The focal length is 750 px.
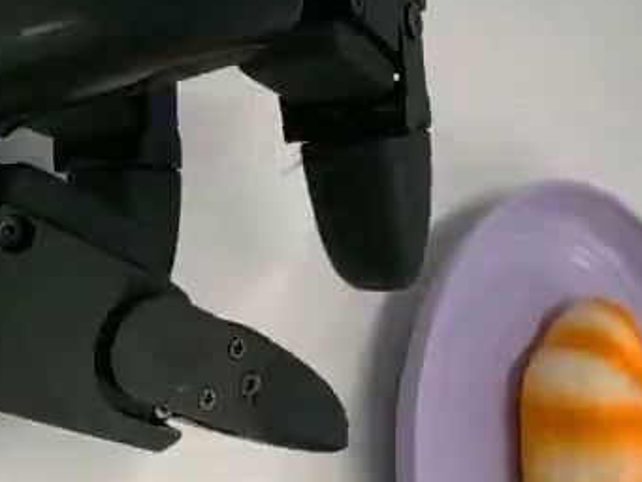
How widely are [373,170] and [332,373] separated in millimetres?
113

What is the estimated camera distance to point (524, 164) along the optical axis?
1.039 feet

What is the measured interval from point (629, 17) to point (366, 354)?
0.874 feet

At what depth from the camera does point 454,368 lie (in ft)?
0.864

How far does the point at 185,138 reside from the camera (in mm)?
219

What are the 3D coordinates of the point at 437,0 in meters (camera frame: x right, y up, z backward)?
(0.047, 0.098, -0.299)

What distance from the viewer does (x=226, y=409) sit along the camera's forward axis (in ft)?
0.357

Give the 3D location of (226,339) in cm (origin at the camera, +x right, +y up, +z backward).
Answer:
(-1.4, -1.4, -10.9)

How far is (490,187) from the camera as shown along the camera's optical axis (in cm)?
30.0

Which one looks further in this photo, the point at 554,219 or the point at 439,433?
the point at 554,219

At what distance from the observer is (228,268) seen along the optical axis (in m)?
0.221

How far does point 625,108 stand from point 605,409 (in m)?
0.184

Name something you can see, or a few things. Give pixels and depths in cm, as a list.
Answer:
- plate [492, 328]: 27.8 cm

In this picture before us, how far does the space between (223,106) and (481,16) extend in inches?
5.58

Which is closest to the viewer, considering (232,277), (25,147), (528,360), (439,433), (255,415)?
(255,415)

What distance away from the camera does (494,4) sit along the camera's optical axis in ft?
1.056

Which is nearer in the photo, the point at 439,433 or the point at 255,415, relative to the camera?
the point at 255,415

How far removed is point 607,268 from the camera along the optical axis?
1.057 feet
